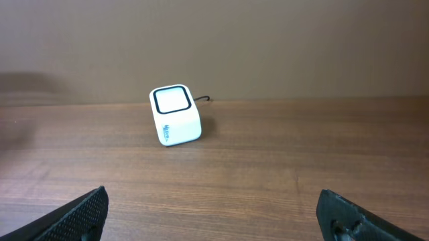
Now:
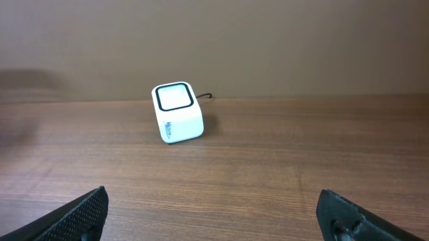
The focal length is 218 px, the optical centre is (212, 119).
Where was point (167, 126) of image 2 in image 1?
[165, 129]
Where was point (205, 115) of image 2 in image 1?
[203, 118]
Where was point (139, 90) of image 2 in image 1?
[137, 92]
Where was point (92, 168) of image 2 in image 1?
[89, 171]
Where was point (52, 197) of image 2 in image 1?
[49, 201]
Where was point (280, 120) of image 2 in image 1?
[277, 122]
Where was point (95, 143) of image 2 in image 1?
[93, 146]
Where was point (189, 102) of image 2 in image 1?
[187, 105]
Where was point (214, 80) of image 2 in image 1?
[212, 83]
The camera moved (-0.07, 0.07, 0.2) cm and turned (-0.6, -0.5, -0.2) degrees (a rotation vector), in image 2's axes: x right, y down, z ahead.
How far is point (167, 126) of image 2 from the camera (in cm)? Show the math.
Match in image 1: (165, 129)
Lens distortion: small
Without the rotation = (165, 129) rotated by (0.6, 0.5, 0.2) degrees = (167, 127)
Parallax in y = 127 - 126 = 1 px, too small to triangulate
Depth by eye ≈ 42.4 cm
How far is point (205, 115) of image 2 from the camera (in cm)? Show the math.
Match in image 1: (203, 118)
Lens distortion: small
Without the rotation = (203, 118) rotated by (0.6, 0.5, 0.2) degrees = (205, 116)
Parallax in y = 116 - 115 = 1 px, too small to triangulate
Depth by eye ≈ 53.9 cm
